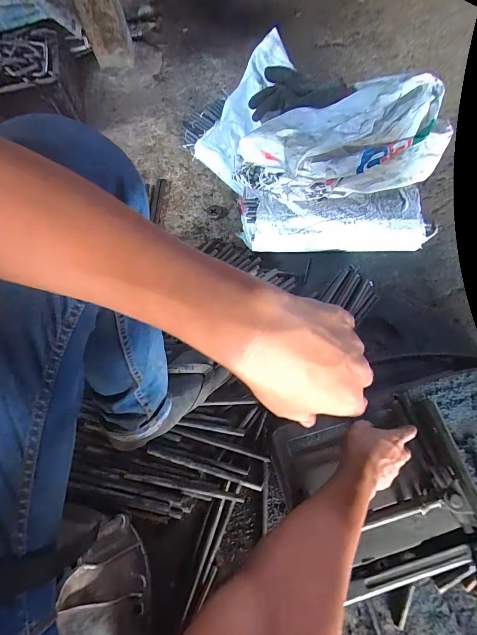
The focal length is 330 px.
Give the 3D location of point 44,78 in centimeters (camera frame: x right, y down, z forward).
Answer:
(-47.2, -58.2, 80.1)

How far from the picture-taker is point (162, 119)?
943 millimetres

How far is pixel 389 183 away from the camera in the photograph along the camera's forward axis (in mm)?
679

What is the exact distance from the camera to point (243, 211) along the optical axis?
0.715 metres

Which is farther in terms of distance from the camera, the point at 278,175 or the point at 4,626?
the point at 278,175

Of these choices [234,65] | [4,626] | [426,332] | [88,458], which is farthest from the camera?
[234,65]

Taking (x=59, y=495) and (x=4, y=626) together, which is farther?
(x=59, y=495)

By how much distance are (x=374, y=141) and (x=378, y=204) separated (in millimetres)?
145

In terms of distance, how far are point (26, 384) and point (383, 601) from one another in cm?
60.4

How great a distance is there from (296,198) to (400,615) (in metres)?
0.707

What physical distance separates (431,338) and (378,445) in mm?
341

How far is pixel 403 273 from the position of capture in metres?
0.732

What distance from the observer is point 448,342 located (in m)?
0.660

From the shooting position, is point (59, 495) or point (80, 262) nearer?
point (80, 262)

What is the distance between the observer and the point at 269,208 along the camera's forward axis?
69.0 cm

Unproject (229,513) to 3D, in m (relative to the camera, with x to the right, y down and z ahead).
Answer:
(-0.015, 0.329, 0.552)

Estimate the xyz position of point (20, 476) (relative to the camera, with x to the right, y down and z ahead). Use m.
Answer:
(-0.191, 0.140, 0.289)

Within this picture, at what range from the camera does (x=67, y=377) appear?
0.987 feet

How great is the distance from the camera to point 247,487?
57.0 centimetres

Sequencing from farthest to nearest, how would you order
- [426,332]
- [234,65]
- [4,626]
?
[234,65], [426,332], [4,626]

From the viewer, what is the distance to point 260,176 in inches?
24.89

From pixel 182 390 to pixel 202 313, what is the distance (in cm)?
42.2

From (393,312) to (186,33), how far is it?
41.07 inches
